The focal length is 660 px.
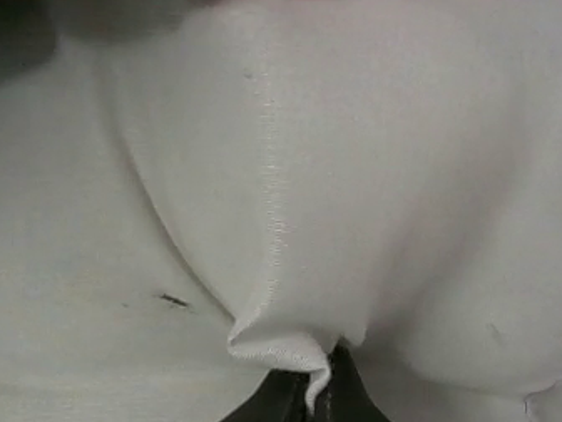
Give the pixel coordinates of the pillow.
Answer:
[398, 156]

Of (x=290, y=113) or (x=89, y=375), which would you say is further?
(x=89, y=375)

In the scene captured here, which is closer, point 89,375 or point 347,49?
point 347,49

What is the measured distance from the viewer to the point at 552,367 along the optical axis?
0.491ft

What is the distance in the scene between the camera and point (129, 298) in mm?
161

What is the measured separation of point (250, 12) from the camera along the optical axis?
0.123 m

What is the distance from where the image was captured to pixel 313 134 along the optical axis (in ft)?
0.411

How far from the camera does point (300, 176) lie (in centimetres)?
12.5

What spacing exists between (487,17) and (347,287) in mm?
60

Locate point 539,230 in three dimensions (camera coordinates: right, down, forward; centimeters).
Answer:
(5.8, 0.4, 14.3)

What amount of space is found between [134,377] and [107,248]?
0.114 feet

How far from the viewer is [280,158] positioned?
12.4 centimetres

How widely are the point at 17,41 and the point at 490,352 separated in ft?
0.399

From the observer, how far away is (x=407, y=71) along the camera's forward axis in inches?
5.03

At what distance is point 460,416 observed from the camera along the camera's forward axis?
15.3 centimetres

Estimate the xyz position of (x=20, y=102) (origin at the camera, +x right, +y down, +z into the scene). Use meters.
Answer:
(-0.055, -0.023, 0.149)
